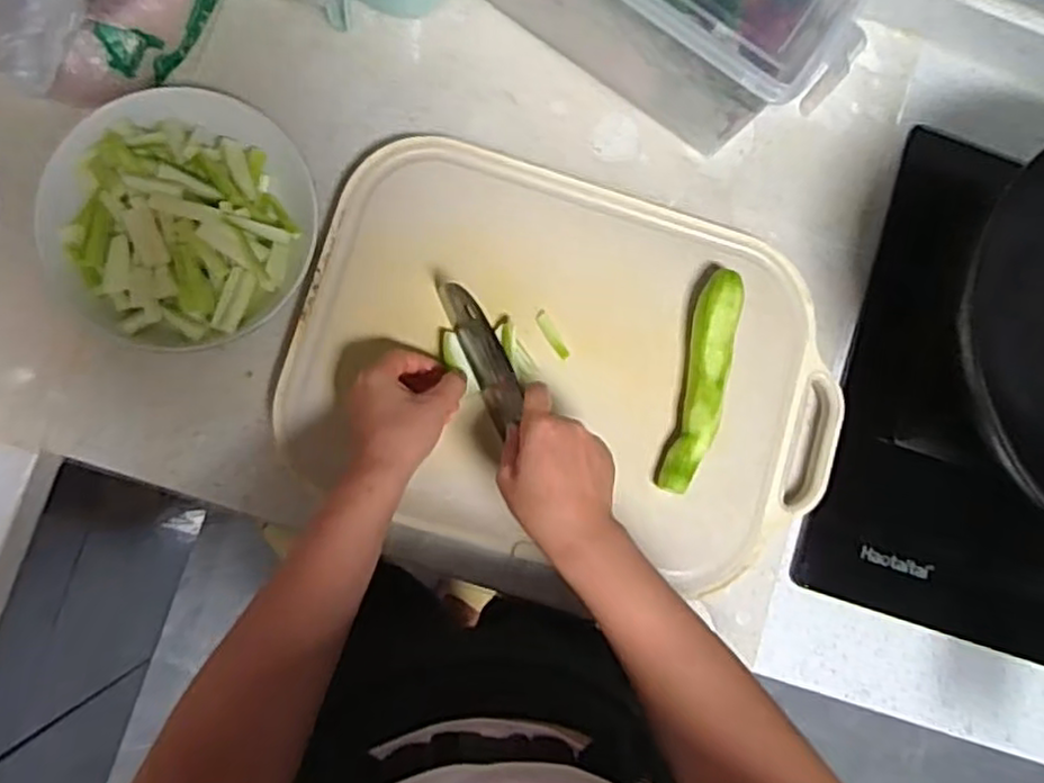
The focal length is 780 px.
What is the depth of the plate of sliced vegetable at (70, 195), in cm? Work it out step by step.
Opposite edges: (32, 218), (318, 218)
Actual size: about 21.9 cm
Apparent size = 318 - 32 = 286 px
Depth = focal length * actual size / apparent size = 780 * 21.9 / 286 = 59.7 cm
